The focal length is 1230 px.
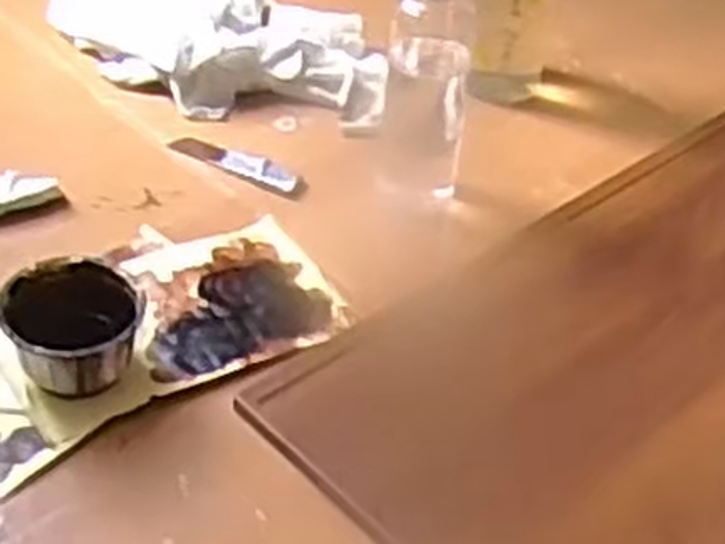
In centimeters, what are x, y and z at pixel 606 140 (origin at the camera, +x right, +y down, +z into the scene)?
(19.5, -10.5, 98.8)

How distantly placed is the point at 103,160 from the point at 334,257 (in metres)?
0.197

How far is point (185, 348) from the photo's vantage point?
77.2 centimetres

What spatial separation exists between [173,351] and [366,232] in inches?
7.46

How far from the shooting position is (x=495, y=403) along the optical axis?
722 mm

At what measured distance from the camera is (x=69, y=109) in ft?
3.222

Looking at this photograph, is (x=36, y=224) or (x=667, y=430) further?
(x=36, y=224)

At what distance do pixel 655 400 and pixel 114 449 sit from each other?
1.072 feet

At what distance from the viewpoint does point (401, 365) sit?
75.6 cm

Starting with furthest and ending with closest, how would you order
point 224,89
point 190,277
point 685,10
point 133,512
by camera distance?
1. point 685,10
2. point 224,89
3. point 190,277
4. point 133,512

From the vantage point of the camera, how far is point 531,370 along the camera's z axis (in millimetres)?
742

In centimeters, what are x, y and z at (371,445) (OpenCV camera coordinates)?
(0.5, 10.1, 71.3)

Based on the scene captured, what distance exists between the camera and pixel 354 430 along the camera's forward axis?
721 millimetres

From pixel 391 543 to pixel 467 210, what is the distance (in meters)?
0.313

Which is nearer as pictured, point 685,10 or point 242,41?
point 242,41

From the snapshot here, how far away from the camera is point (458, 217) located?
0.908 m

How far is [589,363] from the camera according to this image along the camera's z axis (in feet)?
2.498

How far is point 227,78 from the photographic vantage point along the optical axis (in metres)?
0.988

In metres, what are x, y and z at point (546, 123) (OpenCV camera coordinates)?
(0.148, -0.119, 0.996)

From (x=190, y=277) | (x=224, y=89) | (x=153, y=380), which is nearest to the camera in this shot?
(x=153, y=380)

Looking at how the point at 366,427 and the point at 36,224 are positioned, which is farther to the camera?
the point at 36,224

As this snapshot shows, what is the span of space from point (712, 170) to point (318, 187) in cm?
30.5

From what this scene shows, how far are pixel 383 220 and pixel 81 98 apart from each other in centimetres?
27.3
